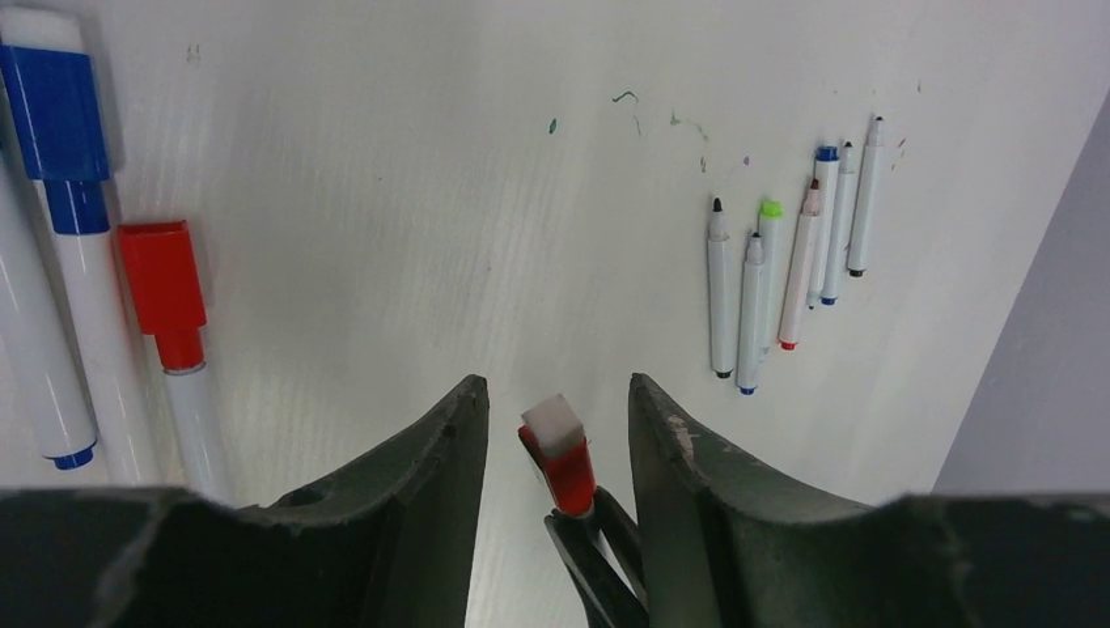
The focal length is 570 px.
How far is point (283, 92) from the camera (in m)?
0.135
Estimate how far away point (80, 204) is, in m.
0.113
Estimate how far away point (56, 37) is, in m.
0.105
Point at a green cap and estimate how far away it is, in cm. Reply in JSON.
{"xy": [772, 208], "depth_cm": 25.0}
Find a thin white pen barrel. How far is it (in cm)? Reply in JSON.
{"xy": [87, 258], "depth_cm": 11.7}
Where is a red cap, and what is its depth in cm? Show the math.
Pixel: (156, 247)
Edge pixels: (151, 224), (181, 370)
Size in pixels = √((181 - 151)² + (370 - 224)²) = 149 px
Physical size ≈ 3.5 cm
Distance from the camera = focal length · physical size / size in pixels = 570 · 3.5 / 149 = 13.4 cm
